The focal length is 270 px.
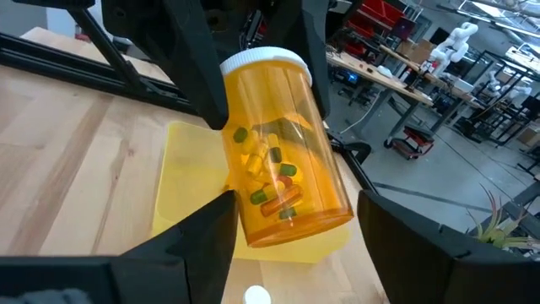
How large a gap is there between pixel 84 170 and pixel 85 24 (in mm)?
235

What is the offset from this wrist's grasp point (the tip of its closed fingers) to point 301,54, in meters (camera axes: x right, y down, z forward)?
(0.004, -0.066, 0.022)

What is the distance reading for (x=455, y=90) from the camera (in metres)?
3.11

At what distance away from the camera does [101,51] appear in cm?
45.1

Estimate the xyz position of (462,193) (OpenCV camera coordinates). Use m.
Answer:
(2.274, 0.481, 3.211)

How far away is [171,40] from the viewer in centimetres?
10.4

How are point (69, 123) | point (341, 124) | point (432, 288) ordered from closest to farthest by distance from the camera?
point (432, 288) → point (69, 123) → point (341, 124)

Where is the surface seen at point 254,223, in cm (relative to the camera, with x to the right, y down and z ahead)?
(-0.6, 2.4, 9.3)

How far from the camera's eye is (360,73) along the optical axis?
96.61 inches

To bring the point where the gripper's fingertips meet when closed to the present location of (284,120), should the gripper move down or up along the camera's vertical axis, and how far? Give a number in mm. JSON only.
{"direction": "up", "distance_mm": 30}

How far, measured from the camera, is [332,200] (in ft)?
0.30

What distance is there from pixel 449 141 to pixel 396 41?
216.1cm

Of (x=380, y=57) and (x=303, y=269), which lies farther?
(x=380, y=57)

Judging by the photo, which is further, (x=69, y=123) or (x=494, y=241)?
(x=69, y=123)

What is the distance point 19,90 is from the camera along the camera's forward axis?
0.41 meters

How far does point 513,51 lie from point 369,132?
2.76 meters

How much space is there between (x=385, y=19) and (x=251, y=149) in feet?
15.00

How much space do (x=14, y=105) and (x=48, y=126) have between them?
0.189 ft

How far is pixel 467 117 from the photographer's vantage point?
14.795ft

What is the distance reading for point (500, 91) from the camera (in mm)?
4101

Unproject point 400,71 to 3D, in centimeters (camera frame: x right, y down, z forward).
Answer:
(156.7, -99.3, 329.4)

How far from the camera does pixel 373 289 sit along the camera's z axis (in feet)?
1.33

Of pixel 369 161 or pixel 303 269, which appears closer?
pixel 303 269

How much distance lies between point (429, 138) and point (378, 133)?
0.61 m

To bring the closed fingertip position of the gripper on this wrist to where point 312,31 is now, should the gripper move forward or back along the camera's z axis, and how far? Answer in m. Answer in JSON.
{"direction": "forward", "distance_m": 0.022}

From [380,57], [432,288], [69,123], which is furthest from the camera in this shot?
[380,57]

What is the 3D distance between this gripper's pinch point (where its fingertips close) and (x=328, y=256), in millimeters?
348
